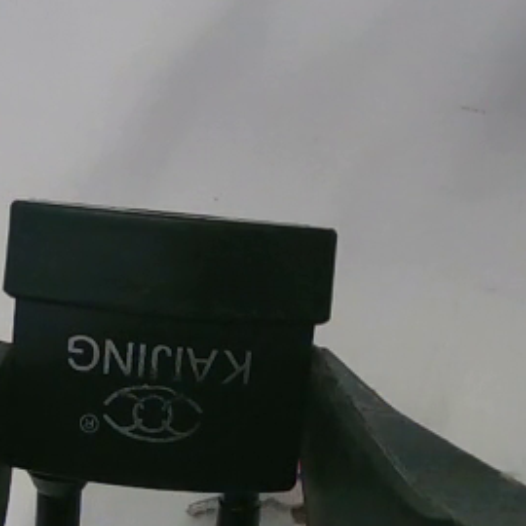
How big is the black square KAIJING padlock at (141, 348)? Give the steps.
Actual span: about 5.0 cm
Opposite edges: (15, 337), (308, 364)
Apparent span = sqrt((308 - 15)^2 + (364 - 337)^2) = 294 px
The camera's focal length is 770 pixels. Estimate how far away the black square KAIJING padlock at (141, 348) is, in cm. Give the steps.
Distance from the camera = focal length * actual span / apparent span = 770 * 5.0 / 294 = 13.1 cm
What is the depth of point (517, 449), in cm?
22.7
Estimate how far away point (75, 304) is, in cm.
12.9
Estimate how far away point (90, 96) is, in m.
0.380
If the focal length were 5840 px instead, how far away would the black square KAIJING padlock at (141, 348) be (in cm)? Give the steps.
Distance from the camera = focal length * actual span / apparent span = 5840 * 5.0 / 294 = 99.3 cm
